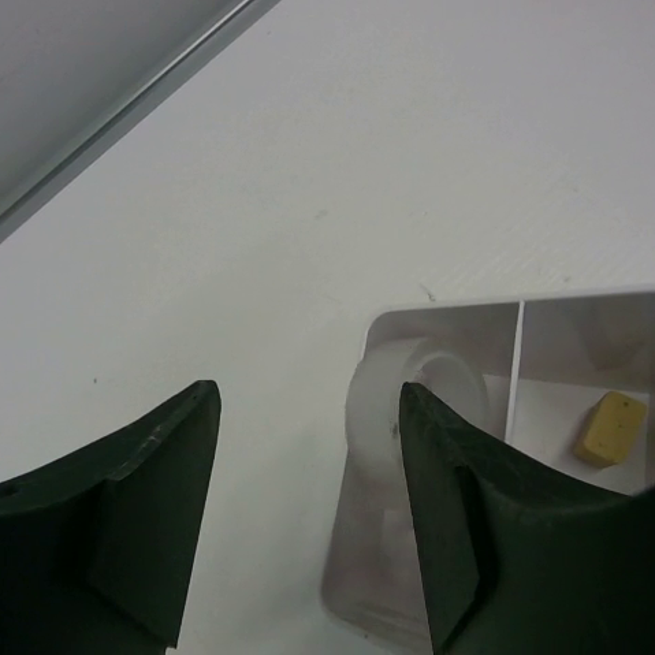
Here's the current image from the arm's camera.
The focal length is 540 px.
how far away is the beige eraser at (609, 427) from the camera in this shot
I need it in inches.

The camera is 7 in from the beige eraser at (609, 427).

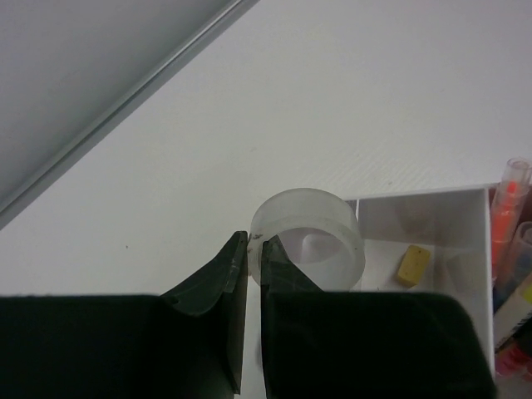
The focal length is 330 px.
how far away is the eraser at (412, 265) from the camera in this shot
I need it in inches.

The camera is 8 in from the eraser at (412, 265).

